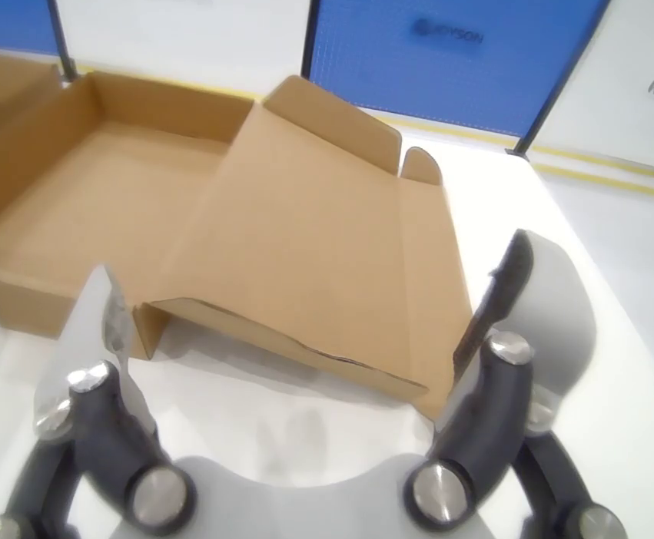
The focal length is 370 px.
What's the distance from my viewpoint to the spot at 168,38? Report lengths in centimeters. Around 205.7cm.
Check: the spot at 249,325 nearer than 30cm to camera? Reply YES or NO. YES
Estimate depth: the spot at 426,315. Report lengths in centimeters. Depth: 34.7cm.
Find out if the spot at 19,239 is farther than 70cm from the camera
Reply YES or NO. NO
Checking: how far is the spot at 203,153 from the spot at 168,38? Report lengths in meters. My estimate is 2.162m.
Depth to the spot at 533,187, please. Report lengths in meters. About 0.552m from the camera.
